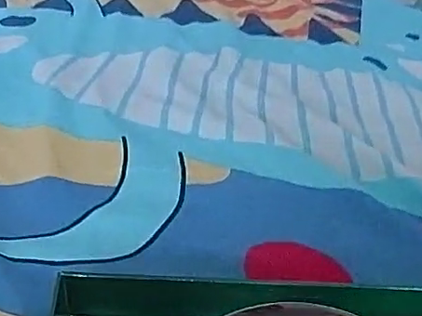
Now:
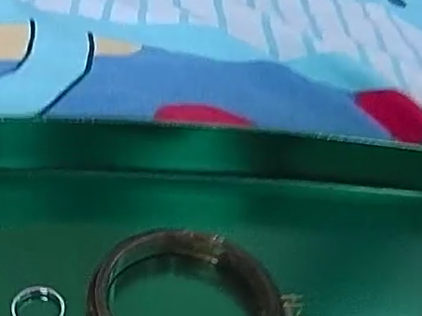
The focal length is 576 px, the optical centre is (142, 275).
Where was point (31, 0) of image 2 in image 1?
[120, 111]
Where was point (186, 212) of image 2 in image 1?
out of view
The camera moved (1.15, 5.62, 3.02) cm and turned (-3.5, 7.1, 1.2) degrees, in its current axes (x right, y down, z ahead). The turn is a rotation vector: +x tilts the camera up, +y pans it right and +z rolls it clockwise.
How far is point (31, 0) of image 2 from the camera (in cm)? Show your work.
Same point in image 1: (120, 111)
Lens distortion: too large to triangulate
Depth ≈ 41.3 cm
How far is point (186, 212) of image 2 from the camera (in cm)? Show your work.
Same point in image 1: out of view, so can't triangulate
Depth ≈ 26.6 cm
